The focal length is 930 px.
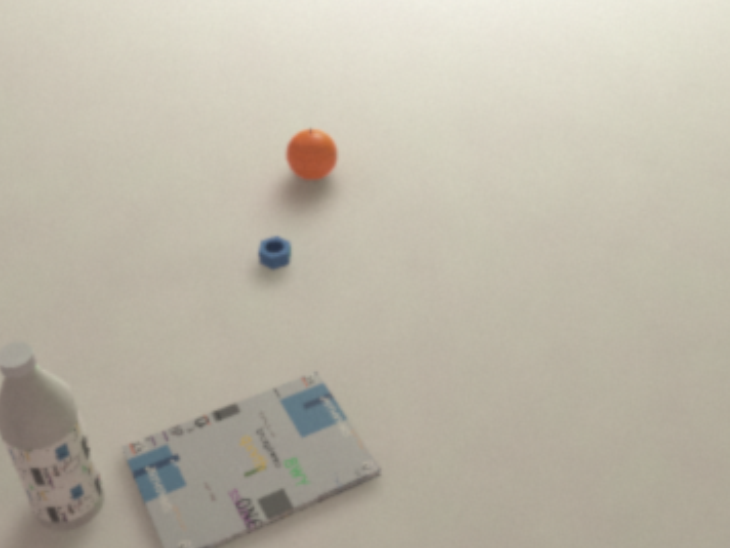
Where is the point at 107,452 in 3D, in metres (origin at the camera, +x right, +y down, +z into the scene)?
(-0.271, 0.188, 0.981)

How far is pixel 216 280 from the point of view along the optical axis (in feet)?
3.88

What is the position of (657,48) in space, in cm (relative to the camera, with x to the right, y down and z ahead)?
(51.7, -39.9, 163.4)

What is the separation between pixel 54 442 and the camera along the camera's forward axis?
82.9 centimetres

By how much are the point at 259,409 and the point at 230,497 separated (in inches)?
4.54

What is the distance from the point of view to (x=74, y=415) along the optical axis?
844 millimetres

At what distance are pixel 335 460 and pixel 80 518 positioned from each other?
0.26m

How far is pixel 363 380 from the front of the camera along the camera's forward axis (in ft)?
3.46

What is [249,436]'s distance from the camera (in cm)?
98.4

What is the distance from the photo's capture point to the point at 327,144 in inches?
51.29

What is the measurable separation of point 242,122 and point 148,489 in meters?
0.69

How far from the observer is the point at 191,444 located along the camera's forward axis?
97.7cm

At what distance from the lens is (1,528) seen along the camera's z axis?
913mm
